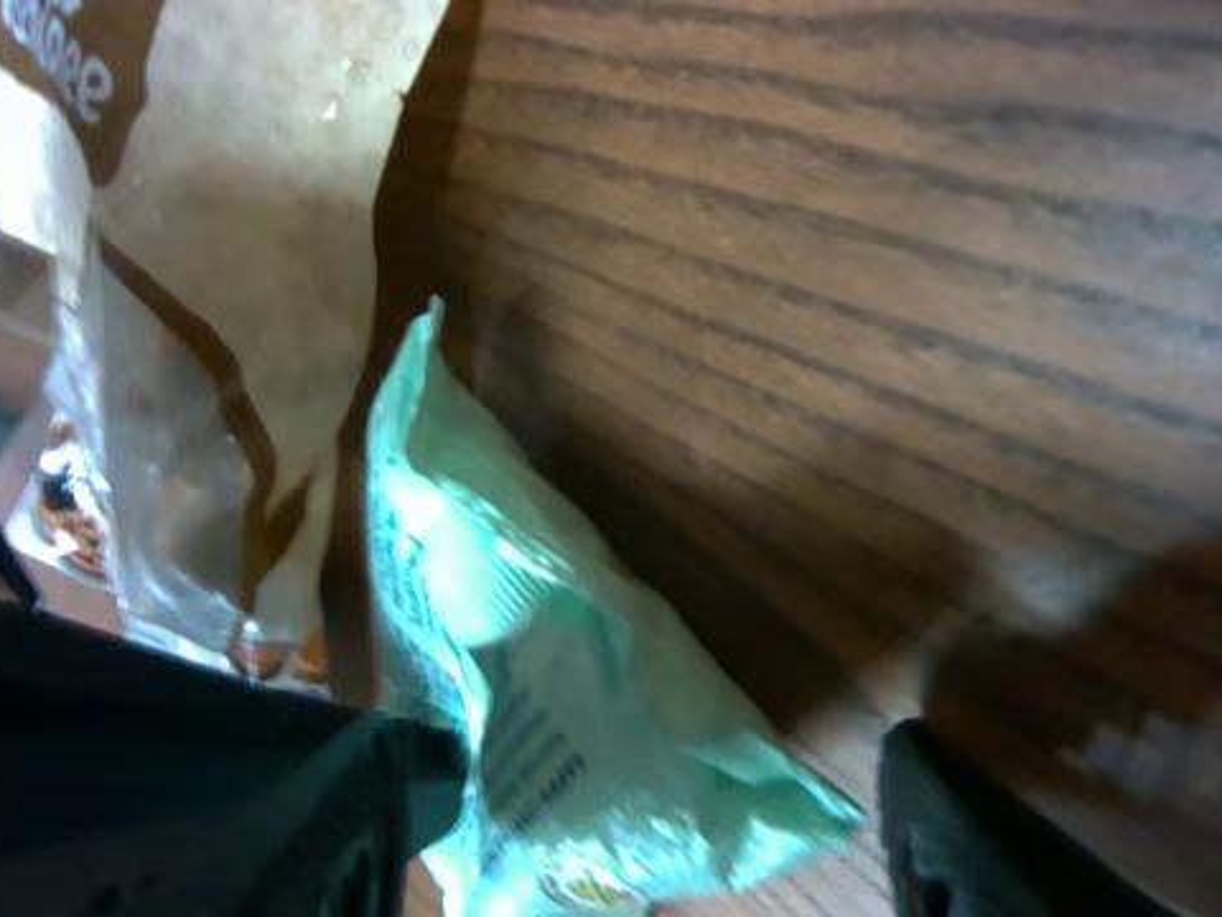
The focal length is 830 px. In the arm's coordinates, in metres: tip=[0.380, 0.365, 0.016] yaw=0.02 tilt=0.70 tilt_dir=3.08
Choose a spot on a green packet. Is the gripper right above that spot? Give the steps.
Green packet: at (642, 801)
Going straight down, the gripper lands at: (665, 758)
Error right in the picture ≈ 0.002 m
Error up in the picture ≈ 0.000 m
Picture right, in the arm's axes = (cos(yaw), sin(yaw)) = (cos(0.02), sin(0.02)) = (1.000, 0.020)
Picture up, in the arm's axes = (-sin(yaw), cos(yaw)) = (-0.020, 1.000)
Move = error right × picture right + error up × picture up = 0.002 × (1.000, 0.020) + 0.000 × (-0.020, 1.000) = (0.002, 0.000) m
Target = tip + move = (0.380, 0.365) + (0.002, 0.000) = (0.382, 0.365) m
Length of the move = √(0.002² + 0.000²) = 0.002 m
Lined up (within 0.02 m)? 0.002 < 0.02, so yes
